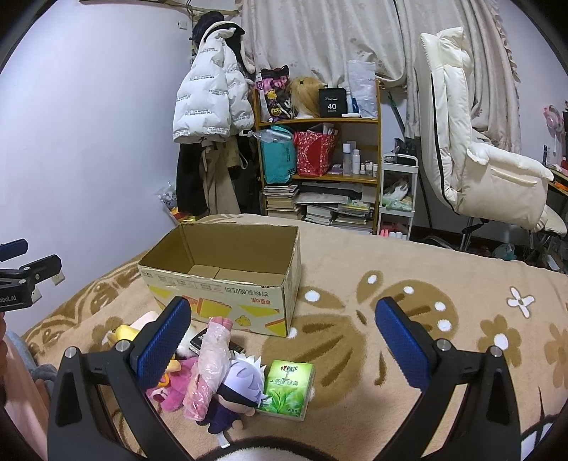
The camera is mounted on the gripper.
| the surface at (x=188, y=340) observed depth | 25.6 cm. |
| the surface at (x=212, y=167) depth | 119.8 cm. |
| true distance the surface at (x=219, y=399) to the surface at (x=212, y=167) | 121.8 cm. |
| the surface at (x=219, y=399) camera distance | 18.5 cm. |
